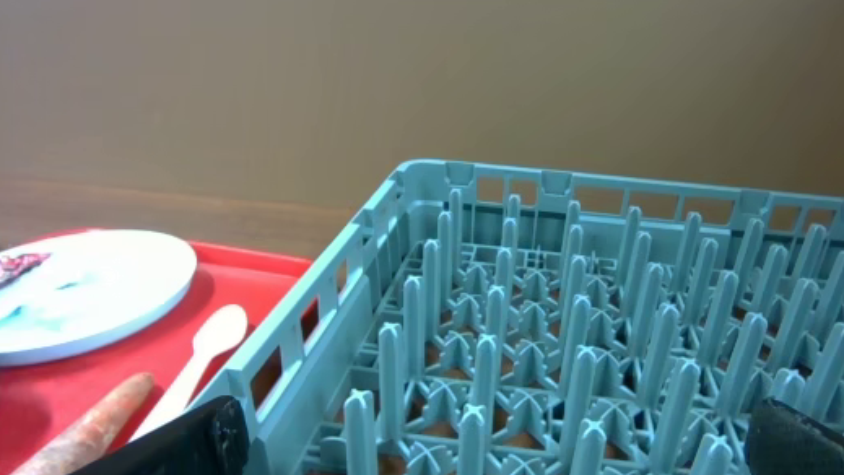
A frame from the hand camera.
The carrot-like stick: how far above or below the gripper axis, as the wrist camera sees it? Answer in cm.
=> Down by 14.7 cm.
Work out how far the carrot-like stick is from the camera's viewpoint. Answer in cm.
=> 27.7 cm.
does the gripper need to shift right to line up with the carrot-like stick
Return a boolean.
=> False
